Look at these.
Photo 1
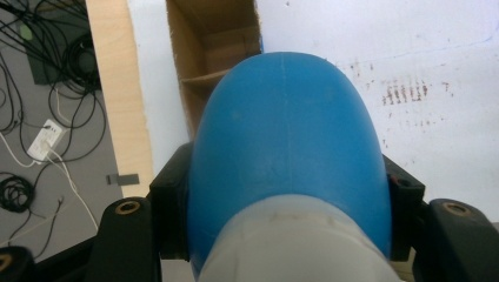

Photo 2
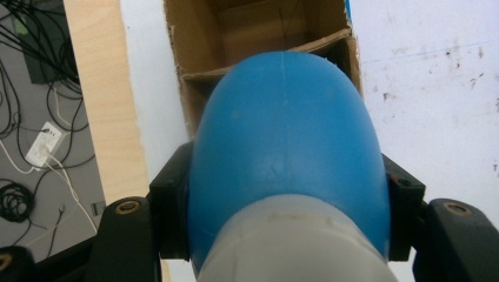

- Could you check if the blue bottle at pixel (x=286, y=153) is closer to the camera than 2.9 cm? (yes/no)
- No.
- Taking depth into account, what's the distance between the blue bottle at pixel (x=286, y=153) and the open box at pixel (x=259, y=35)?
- 25.0 cm.
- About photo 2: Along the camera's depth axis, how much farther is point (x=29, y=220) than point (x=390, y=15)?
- 84.7 cm.
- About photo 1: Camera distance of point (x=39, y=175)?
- 118.6 cm.
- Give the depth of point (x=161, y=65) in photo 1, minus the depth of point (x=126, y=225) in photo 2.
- 38.9 cm.
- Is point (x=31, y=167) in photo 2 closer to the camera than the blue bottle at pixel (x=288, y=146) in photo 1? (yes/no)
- No.
